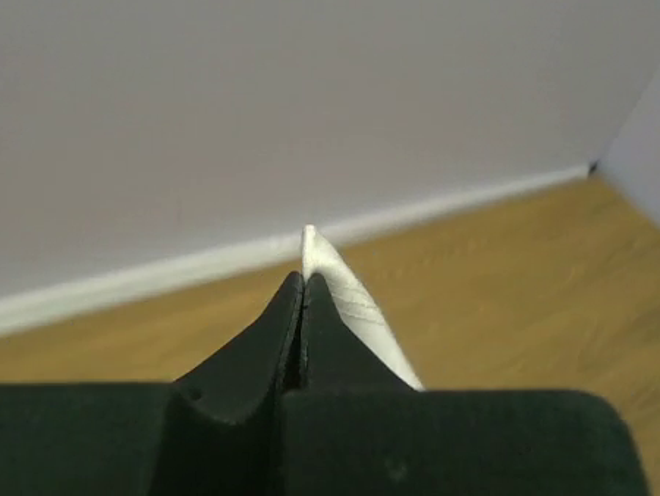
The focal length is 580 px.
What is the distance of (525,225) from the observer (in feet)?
2.454

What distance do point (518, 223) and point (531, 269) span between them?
82 millimetres

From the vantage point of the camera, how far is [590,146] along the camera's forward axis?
849 mm

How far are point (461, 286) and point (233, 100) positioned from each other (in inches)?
12.84

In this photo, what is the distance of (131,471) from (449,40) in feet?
1.927

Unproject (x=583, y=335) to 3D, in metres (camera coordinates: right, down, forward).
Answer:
(0.275, 0.094, 0.628)

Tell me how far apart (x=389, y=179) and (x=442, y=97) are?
4.52 inches

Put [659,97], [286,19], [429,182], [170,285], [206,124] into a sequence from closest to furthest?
[286,19] → [206,124] → [170,285] → [429,182] → [659,97]

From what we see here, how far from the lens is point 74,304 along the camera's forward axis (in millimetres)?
543

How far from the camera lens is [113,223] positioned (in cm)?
53.0

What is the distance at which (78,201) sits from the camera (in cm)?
49.4

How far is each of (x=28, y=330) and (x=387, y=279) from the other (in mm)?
356

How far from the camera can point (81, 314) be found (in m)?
0.535

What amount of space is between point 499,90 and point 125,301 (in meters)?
0.468

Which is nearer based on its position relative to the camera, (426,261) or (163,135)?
(163,135)

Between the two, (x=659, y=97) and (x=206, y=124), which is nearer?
(x=206, y=124)

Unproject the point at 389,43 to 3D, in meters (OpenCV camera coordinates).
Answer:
(0.056, -0.192, 0.529)

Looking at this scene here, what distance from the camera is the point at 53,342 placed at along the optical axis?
0.511 m

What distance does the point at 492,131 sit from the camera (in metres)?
0.705

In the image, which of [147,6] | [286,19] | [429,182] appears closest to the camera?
[147,6]

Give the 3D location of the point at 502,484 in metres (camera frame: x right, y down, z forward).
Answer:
(0.009, 0.012, 0.031)

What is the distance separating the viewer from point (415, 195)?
0.726 metres

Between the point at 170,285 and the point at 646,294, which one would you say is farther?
the point at 646,294
